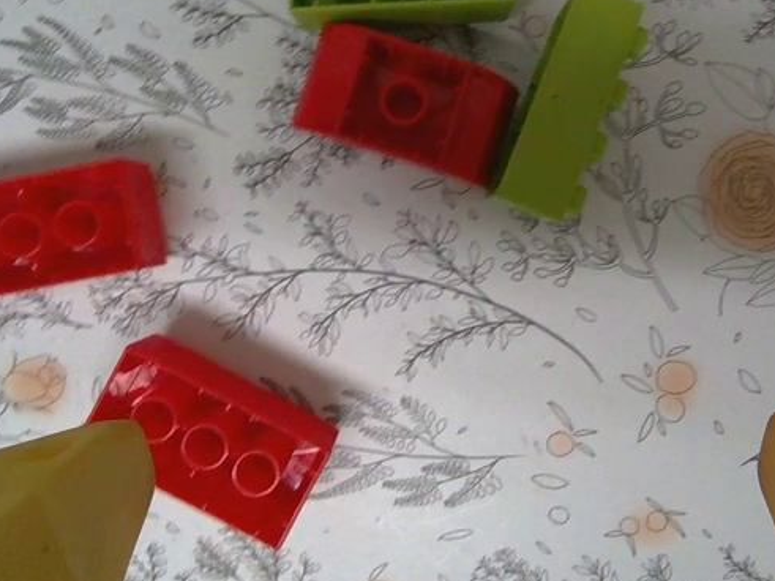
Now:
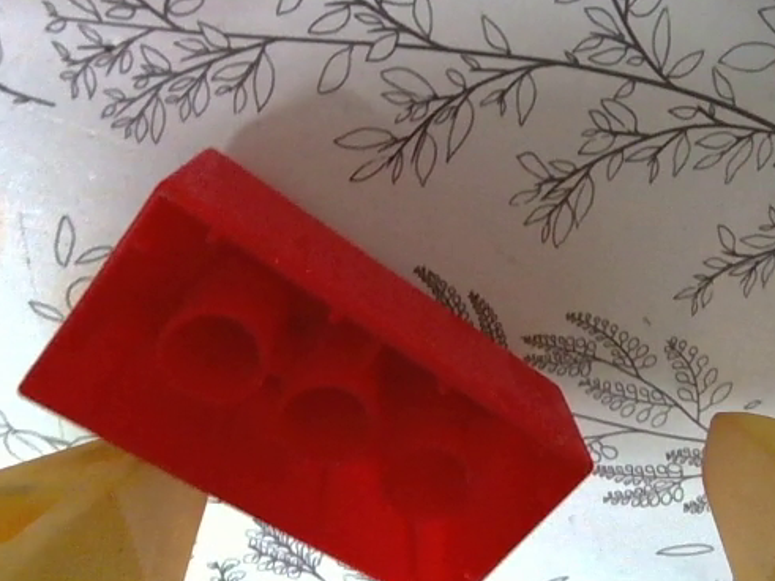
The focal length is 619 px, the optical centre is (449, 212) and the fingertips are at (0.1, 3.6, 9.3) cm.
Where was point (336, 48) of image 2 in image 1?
[209, 282]
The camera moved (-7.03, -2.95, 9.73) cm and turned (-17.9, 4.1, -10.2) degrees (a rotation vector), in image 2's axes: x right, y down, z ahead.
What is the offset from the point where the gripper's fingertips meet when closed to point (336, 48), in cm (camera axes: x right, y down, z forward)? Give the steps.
In image 1: (209, 282)
Lens distortion: small
With the camera's turn undone = (209, 282) rotated by (17.9, -4.1, 10.2) degrees = (158, 36)
Shift in x = 158 − 336 = -178 px
Pixels from centre = 158 − 449 = -291 px
Depth = (focal length × move right − pixels from centre × move ahead) / shift = (619 × (-7.03) − (-291) × 9.73) / (-178) = (-4351.57 − (-2831.43)) / (-178) = -1520.14 / (-178) = 8.5 cm
Right of the camera = (x − centre x) × depth / focal length = (336 − 449) × 8.5 / 619 = -1.6 cm
Down from the camera = (y − centre y) × depth / focal length = (48 − 212) × 8.5 / 619 = -2.3 cm
From the fingertips = (right, down, depth) − fingertips = (-1.6, -2.3, 8.5) − (0.1, 3.6, 9.3) = (-1.7, -5.9, -0.8) cm
Would the fingertips close on that exact spot? no
